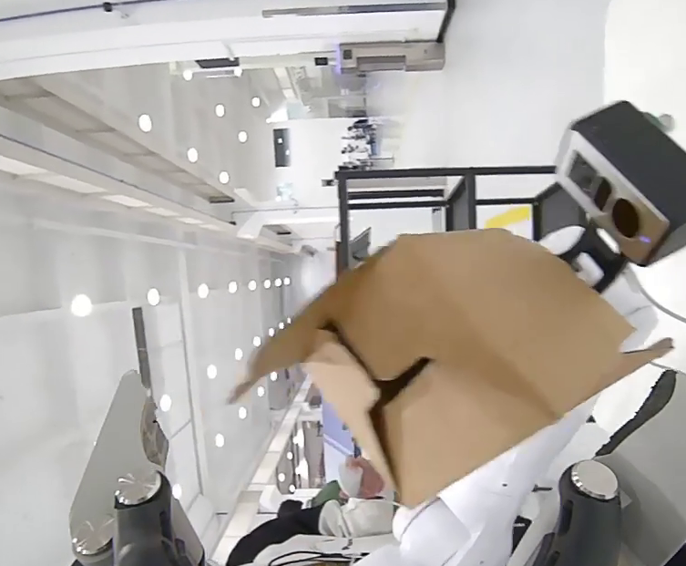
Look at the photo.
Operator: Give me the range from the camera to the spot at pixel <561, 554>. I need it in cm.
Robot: 6.6 centimetres.
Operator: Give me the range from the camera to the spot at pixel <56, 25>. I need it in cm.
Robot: 342.5 centimetres.
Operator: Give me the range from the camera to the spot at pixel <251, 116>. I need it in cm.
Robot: 613.8 centimetres.
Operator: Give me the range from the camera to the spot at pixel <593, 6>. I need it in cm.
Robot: 191.2 centimetres.
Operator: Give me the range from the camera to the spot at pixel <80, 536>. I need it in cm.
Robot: 7.8 centimetres.
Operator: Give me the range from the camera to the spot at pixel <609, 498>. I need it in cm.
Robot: 7.4 centimetres.
